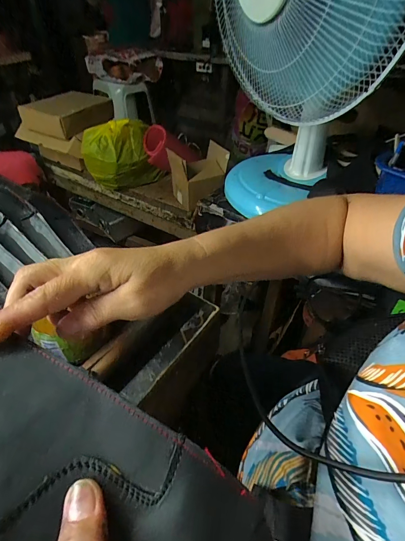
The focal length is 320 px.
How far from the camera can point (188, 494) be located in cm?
15.6

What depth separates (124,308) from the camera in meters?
0.213

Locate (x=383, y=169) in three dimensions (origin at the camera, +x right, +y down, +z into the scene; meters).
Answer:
(0.302, -0.168, 0.530)

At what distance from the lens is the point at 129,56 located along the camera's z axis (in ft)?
6.128

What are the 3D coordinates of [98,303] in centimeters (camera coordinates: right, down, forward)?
(-6.9, 2.2, 21.2)

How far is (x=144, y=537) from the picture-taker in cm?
14.7

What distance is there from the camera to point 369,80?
43.2 centimetres

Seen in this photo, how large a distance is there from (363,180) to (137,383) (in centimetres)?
68.2

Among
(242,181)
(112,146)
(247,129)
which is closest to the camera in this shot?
(242,181)

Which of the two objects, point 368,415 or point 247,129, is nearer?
point 368,415

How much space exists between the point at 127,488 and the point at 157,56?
2.439 meters

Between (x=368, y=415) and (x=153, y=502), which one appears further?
(x=368, y=415)

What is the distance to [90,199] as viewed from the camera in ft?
4.313

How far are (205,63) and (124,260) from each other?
220.9 centimetres

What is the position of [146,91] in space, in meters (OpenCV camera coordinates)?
(-0.381, -1.207, 2.152)

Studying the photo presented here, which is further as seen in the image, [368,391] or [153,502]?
[368,391]

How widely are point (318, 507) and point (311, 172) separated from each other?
2.133ft

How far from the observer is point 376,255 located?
301 millimetres

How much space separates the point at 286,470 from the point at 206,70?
7.476 feet

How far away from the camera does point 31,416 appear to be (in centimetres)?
16.5

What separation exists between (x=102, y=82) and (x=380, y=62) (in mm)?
2154

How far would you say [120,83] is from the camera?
2007 mm

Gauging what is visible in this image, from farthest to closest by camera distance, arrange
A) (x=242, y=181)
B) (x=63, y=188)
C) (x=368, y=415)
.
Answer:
(x=63, y=188)
(x=242, y=181)
(x=368, y=415)
